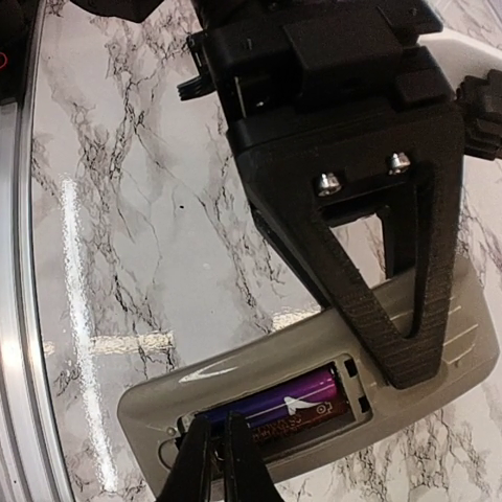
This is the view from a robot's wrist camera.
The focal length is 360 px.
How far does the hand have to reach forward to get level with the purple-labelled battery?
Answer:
0.007 m
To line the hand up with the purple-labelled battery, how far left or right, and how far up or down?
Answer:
Right 0.014 m; up 0.000 m
